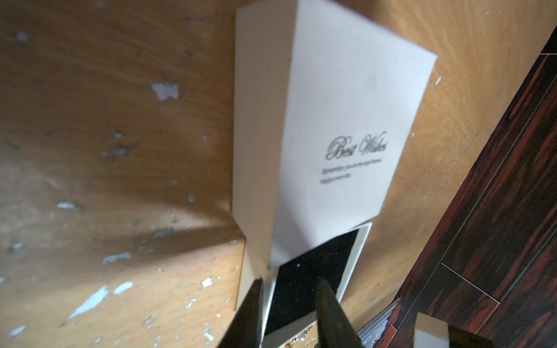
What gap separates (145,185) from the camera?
0.07 meters

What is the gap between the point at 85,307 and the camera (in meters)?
0.08

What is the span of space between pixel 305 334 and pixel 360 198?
0.22m

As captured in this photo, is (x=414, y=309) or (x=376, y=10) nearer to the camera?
(x=376, y=10)

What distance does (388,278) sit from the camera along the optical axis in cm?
37.8

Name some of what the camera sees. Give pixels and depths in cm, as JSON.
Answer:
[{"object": "white lettered sleeve", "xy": [347, 119], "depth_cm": 6.7}]

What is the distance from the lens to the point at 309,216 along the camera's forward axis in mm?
76

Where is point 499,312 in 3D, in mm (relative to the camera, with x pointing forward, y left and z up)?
(391, -452, -265)

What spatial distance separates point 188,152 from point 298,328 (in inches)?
5.12

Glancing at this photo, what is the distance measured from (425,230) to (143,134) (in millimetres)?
478

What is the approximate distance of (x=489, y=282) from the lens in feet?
1.32

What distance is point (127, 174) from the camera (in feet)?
0.22

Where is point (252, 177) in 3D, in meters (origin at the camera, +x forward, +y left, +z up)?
(0.073, 0.009, -0.001)

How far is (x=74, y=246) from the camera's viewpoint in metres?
0.07

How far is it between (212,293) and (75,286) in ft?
0.20

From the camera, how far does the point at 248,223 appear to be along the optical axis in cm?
8.4

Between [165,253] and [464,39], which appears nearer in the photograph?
[165,253]

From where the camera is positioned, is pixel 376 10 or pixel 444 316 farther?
pixel 444 316
